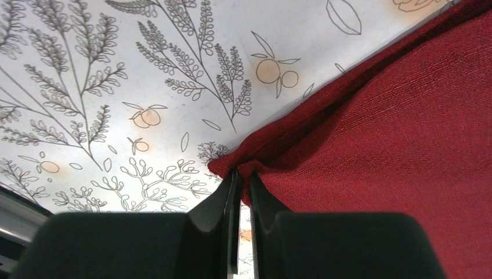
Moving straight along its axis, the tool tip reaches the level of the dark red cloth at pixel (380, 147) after 0.2 inches.
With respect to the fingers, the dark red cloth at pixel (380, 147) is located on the right.
